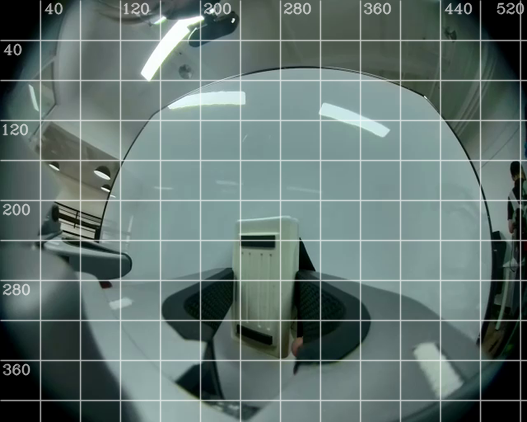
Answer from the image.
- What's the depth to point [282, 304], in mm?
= 81
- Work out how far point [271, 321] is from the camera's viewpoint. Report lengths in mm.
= 79
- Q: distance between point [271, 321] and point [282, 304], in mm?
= 19
